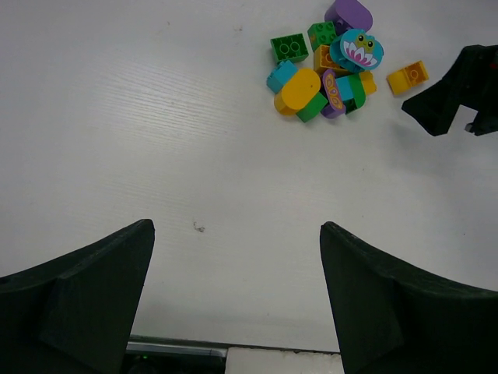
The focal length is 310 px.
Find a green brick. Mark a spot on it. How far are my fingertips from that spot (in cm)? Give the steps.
Where the fingertips would meet: pixel (234, 226), depth ~ 14.9 cm
Green brick: pixel (289, 47), depth ~ 40.4 cm
Forward = object depth - fingertip depth = 40.4 - 14.9 = 25.5 cm
Right of the fingertips ~ 6.4 cm
Down from the fingertips ~ -21.0 cm
Straight-line distance = sqrt(forward**2 + right**2 + down**2) = sqrt(25.5**2 + 6.4**2 + (-21.0)**2) = 33.6 cm
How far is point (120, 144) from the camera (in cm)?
36.8
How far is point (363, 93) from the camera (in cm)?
41.2
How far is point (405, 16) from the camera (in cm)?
47.0
